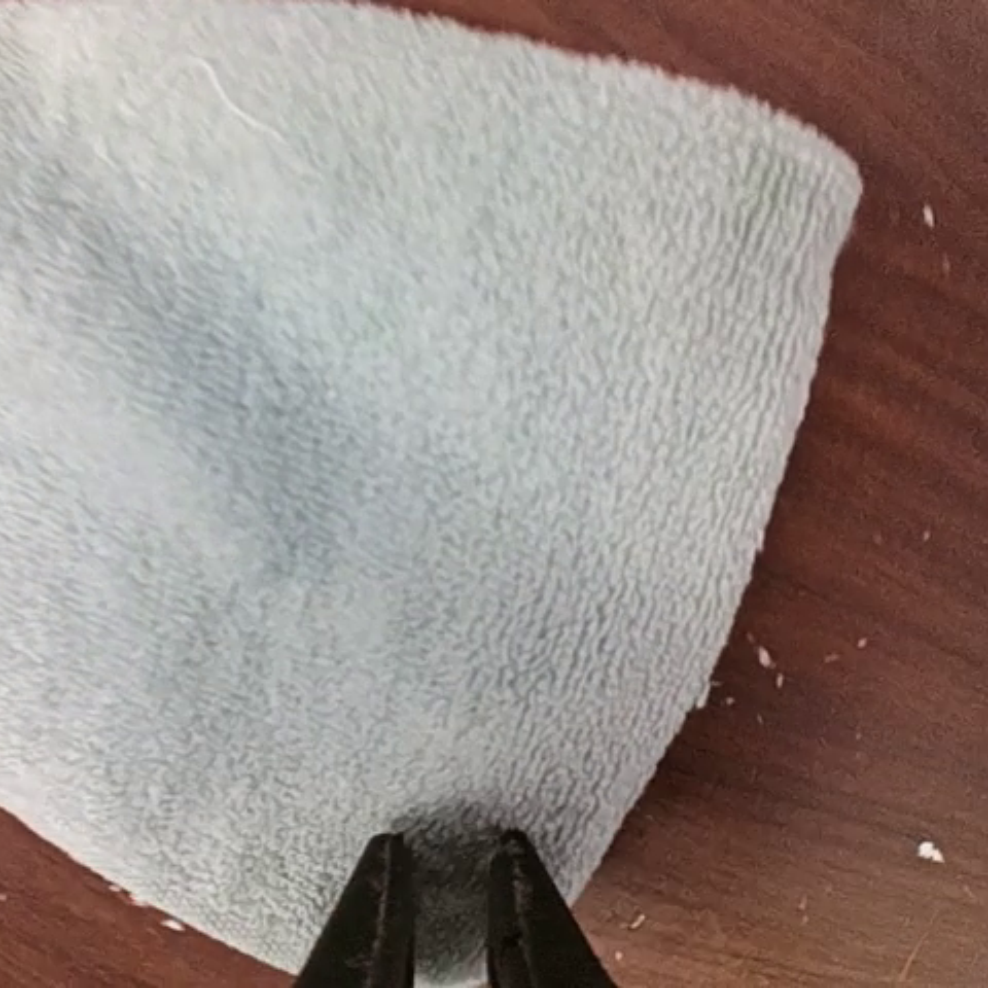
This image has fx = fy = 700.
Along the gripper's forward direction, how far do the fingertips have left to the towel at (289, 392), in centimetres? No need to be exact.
Close to 3 cm.

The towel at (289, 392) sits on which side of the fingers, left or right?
From what I can see, left.

